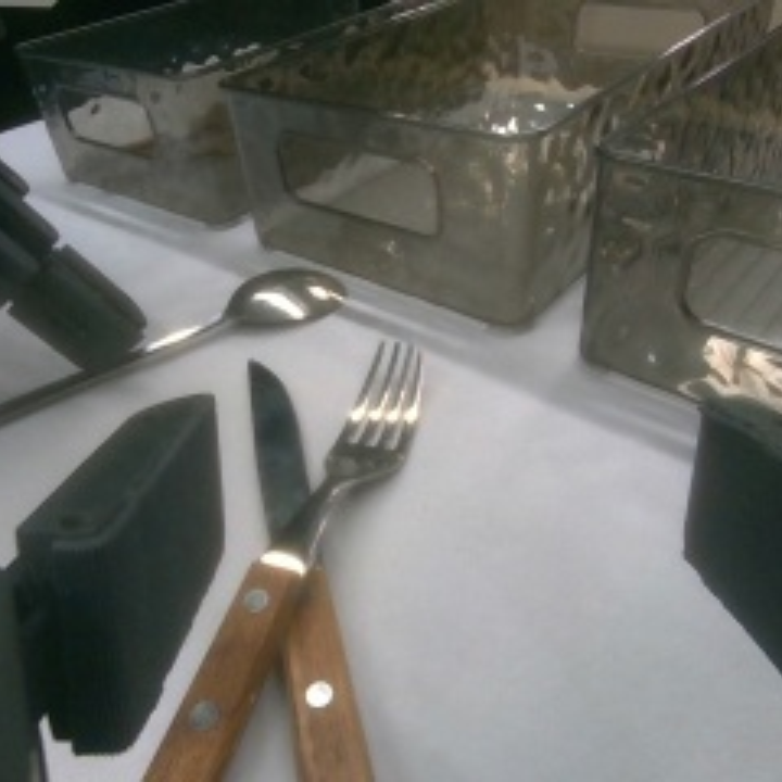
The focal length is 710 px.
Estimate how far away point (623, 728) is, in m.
0.155
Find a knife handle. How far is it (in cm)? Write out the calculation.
Pixel: (330, 741)
Opposite edges: (288, 683), (349, 673)
Apparent span = √((349 - 288)² + (683 - 673)²) = 62 px
True span ≈ 1.3 cm
Distance = focal length · true span / apparent span = 710 · 1.3 / 62 = 14.9 cm
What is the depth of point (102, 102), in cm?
36.6
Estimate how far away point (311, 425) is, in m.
0.242
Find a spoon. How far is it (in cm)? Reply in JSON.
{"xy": [288, 298], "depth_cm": 30.1}
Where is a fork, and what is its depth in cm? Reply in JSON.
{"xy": [363, 461], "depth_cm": 22.2}
